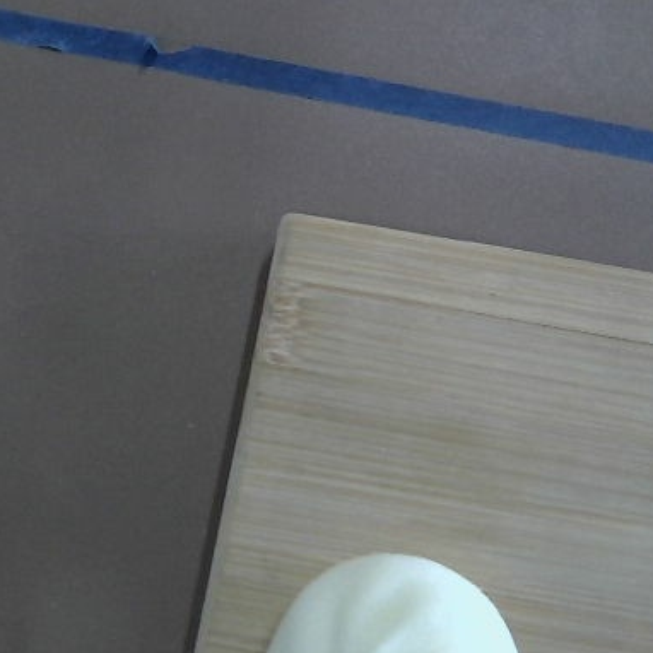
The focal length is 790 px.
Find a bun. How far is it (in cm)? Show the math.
Location: (399, 638)
Opposite edges: (274, 636), (511, 636)
Apparent size = 511 - 274 = 237 px
Actual size ~ 5.4 cm
Distance from the camera = focal length * actual size / apparent size = 790 * 5.4 / 237 = 18.0 cm
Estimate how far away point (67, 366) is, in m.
0.217
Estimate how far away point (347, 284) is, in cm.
20.9
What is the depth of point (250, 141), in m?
0.233
